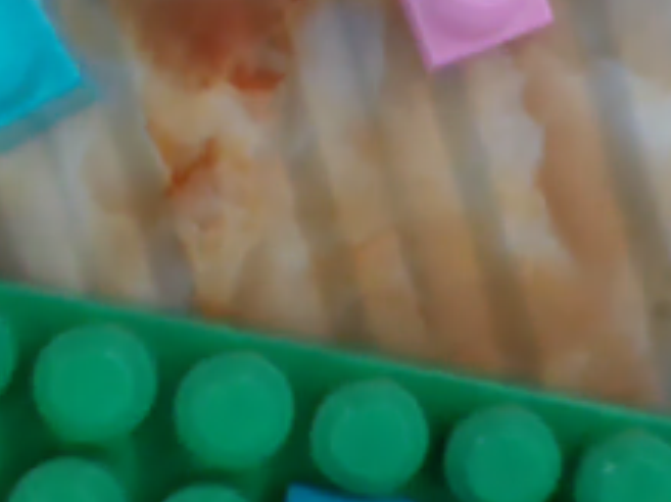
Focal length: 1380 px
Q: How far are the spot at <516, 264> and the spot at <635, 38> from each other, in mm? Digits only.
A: 65
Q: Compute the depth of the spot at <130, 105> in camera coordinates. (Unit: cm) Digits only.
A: 35.2
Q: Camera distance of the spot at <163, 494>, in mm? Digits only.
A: 327
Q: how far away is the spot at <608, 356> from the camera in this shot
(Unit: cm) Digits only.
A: 35.8
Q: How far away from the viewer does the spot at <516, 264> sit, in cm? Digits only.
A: 35.6
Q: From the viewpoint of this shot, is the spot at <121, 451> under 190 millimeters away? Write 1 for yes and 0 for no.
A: 0
